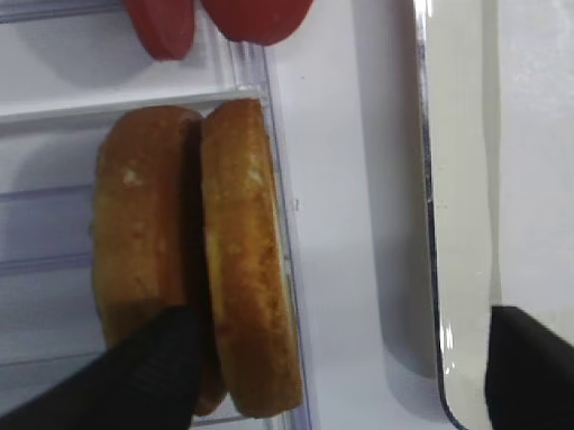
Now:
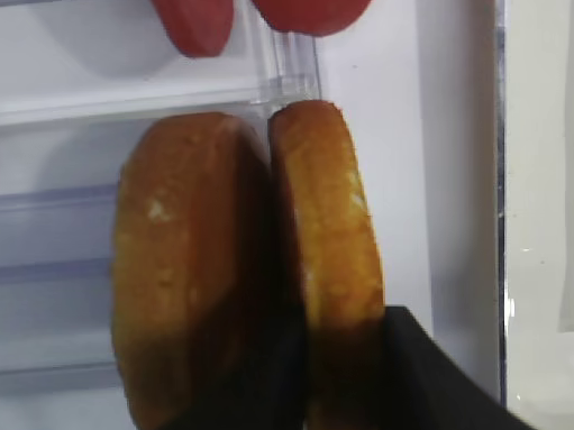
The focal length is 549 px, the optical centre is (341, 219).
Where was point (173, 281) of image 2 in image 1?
[144, 233]
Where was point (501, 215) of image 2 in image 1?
[430, 200]
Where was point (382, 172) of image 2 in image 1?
[329, 168]
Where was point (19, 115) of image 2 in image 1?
[1, 120]
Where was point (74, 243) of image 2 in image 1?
[49, 237]
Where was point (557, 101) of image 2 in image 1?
[474, 105]
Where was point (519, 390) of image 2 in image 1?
[457, 364]
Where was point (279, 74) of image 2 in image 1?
[236, 83]
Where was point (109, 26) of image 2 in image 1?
[85, 41]
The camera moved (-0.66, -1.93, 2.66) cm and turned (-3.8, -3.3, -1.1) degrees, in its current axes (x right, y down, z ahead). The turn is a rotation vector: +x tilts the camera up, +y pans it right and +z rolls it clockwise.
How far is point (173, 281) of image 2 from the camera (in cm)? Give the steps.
In image 1: (144, 233)
Lens distortion: small
With the camera's turn undone = (144, 233) rotated by (3.8, 3.3, 1.1) degrees = (179, 193)
Parallax in y = 193 - 281 = -88 px
Pixels from centre = 193 - 219 = -26 px
Depth = (focal length * move down - pixels from centre * move ahead) / parallax = (549 * (-1.93) - (-26) * 2.66) / (-88) = (-1059.57 - (-69.16)) / (-88) = -990.41 / (-88) = 11.3 cm
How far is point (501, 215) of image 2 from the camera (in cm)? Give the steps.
In image 1: (430, 200)
Lens distortion: small
With the camera's turn undone = (430, 200) rotated by (3.8, 3.3, 1.1) degrees = (464, 165)
Parallax in y = 165 - 215 = -50 px
Pixels from centre = 165 - 219 = -54 px
Depth = (focal length * move down - pixels from centre * move ahead) / parallax = (549 * (-1.93) - (-54) * 2.66) / (-50) = (-1059.57 - (-143.64)) / (-50) = -915.93 / (-50) = 18.3 cm
